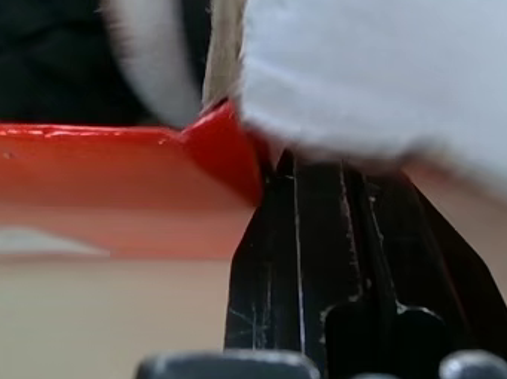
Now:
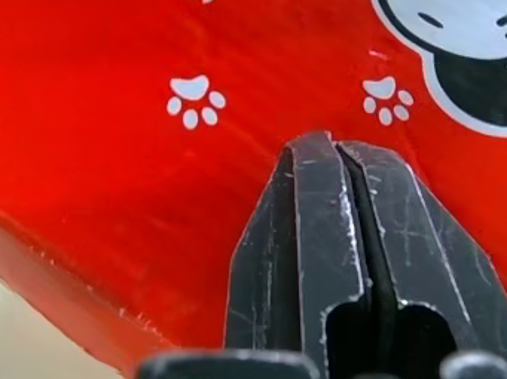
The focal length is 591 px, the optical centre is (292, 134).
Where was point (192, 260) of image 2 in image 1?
out of view
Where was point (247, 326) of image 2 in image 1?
on the gripper
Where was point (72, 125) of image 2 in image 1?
out of view
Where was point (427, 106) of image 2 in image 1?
out of view
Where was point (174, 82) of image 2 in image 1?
out of view
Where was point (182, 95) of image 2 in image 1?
out of view
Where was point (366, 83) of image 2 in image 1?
out of view
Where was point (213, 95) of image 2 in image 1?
out of view
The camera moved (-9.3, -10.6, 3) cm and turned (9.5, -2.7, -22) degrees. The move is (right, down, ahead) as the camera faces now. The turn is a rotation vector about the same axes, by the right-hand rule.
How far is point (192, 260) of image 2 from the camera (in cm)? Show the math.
Match in image 1: out of view, so can't triangulate
Depth by eye ~ 10.2 cm
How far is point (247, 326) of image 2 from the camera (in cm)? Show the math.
Match in image 1: it moves with the camera, so can't triangulate
Depth by eye ~ 6.3 cm
